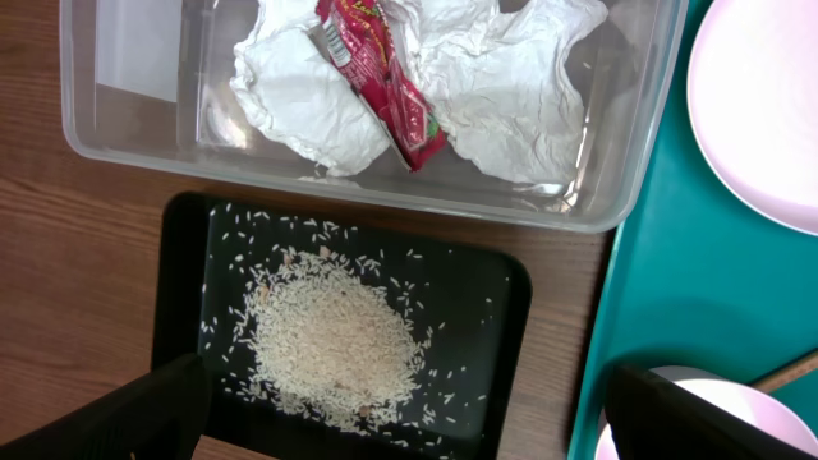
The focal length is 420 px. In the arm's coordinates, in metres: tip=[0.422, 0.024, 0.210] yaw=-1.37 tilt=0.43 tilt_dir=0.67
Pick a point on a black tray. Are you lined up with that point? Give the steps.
Black tray: pixel (469, 275)
Going straight down, the gripper lands at: (466, 256)
Gap right in the image ≈ 0.003 m
Gap up in the image ≈ -0.015 m
Image right, in the arm's axes = (cos(yaw), sin(yaw)) = (cos(-1.37), sin(-1.37)) = (0.199, -0.980)
Image up, in the arm's axes = (-sin(yaw), cos(yaw)) = (0.980, 0.199)
Move = gap right · image right + gap up · image up = 0.003 · (0.199, -0.980) + (-0.015) · (0.980, 0.199) = (-0.014, -0.006) m
Target = tip + move = (0.422, 0.024) + (-0.014, -0.006) = (0.408, 0.018) m
Length of the move = √((-0.014)² + (-0.006)²) = 0.015 m
Lined up (within 0.02 m)? 0.015 < 0.02, so yes
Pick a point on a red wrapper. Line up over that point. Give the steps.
Red wrapper: pixel (353, 21)
Going straight down, the gripper lands at: (466, 256)
Gap right in the image ≈ -0.074 m
Gap up in the image ≈ 0.154 m
Image right, in the arm's axes = (cos(yaw), sin(yaw)) = (cos(-1.37), sin(-1.37)) = (0.199, -0.980)
Image up, in the arm's axes = (-sin(yaw), cos(yaw)) = (0.980, 0.199)
Move = gap right · image right + gap up · image up = -0.074 · (0.199, -0.980) + 0.154 · (0.980, 0.199) = (0.136, 0.103) m
Target = tip + move = (0.422, 0.024) + (0.136, 0.103) = (0.558, 0.127) m
Length of the move = √(0.136² + 0.103²) = 0.171 m
Lined up already (within 0.02 m)? 0.171 ≥ 0.02, so no
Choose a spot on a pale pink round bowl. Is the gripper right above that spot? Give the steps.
Pale pink round bowl: pixel (754, 58)
Going straight down, the gripper lands at: (466, 256)
Gap right in the image ≈ 0.170 m
Gap up in the image ≈ 0.128 m
Image right, in the arm's axes = (cos(yaw), sin(yaw)) = (cos(-1.37), sin(-1.37)) = (0.199, -0.980)
Image up, in the arm's axes = (-sin(yaw), cos(yaw)) = (0.980, 0.199)
Move = gap right · image right + gap up · image up = 0.170 · (0.199, -0.980) + 0.128 · (0.980, 0.199) = (0.159, -0.141) m
Target = tip + move = (0.422, 0.024) + (0.159, -0.141) = (0.581, -0.117) m
Length of the move = √(0.159² + (-0.141)²) = 0.213 m
Lined up (within 0.02 m)? 0.213 ≥ 0.02, so no
